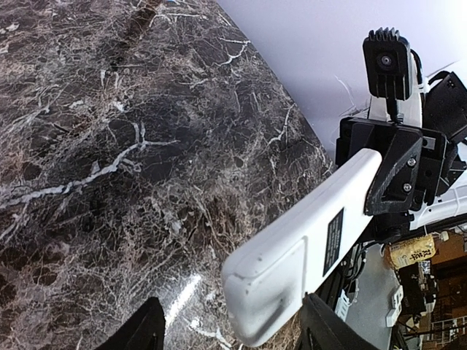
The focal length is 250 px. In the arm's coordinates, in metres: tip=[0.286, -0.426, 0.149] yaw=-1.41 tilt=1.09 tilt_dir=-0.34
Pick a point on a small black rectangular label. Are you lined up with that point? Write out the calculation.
Small black rectangular label: pixel (334, 227)
Where the gripper would land if lowered straight down: (233, 308)
Error right in the picture: about 0.038 m
Error up in the picture: about 0.033 m
Picture right, in the arm's axes = (cos(yaw), sin(yaw)) = (cos(-1.41), sin(-1.41)) = (0.160, -0.987)
Picture up, in the arm's axes = (-sin(yaw), cos(yaw)) = (0.987, 0.160)
Move = error right * picture right + error up * picture up = 0.038 * (0.160, -0.987) + 0.033 * (0.987, 0.160) = (0.039, -0.032) m
Goal = tip + move = (0.286, -0.426) + (0.039, -0.032) = (0.325, -0.458) m
Distance to move = sqrt(0.039^2 + (-0.032)^2) = 0.050 m
Lined up (within 0.02 m)? 0.050 >= 0.02, so no
